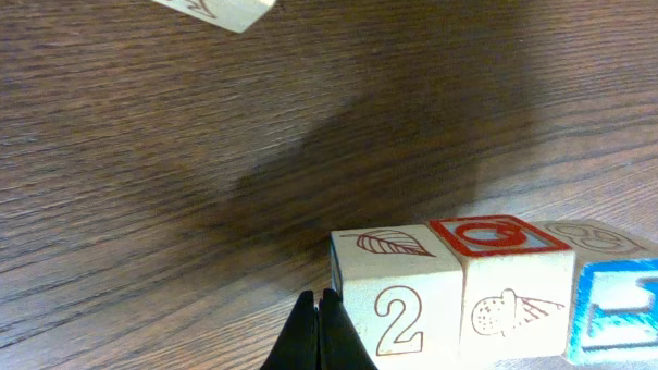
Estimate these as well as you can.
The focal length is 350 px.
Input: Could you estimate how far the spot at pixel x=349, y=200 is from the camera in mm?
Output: 116
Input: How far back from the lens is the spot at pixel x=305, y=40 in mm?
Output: 98
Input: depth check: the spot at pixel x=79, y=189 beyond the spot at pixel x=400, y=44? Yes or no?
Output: No.
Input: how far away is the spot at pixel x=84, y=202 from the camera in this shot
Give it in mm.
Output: 83
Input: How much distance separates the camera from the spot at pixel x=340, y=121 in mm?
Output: 108
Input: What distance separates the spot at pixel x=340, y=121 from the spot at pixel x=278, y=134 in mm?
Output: 20
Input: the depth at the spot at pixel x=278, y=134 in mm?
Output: 101
